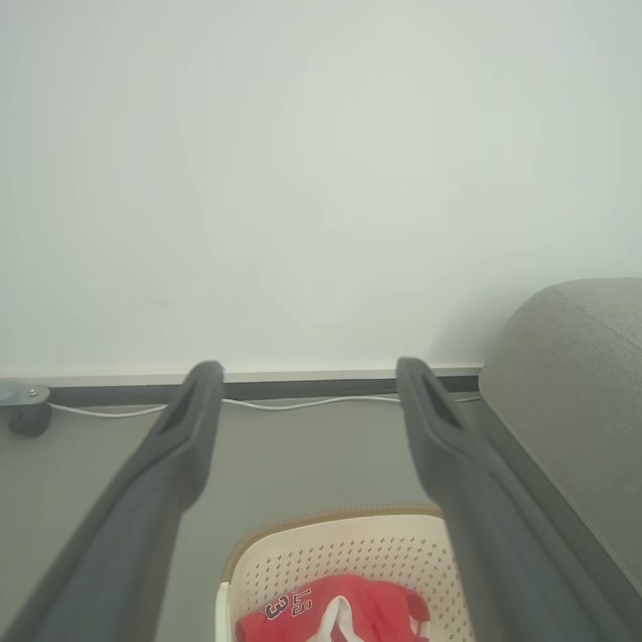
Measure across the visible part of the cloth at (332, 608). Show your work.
True size ≈ 20.0 cm
Edge pixels: (263, 608), (427, 608)
Size in the image = 427 - 263 = 164 px
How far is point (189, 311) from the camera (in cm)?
73.4
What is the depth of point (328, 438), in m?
0.808
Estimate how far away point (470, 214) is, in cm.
73.7
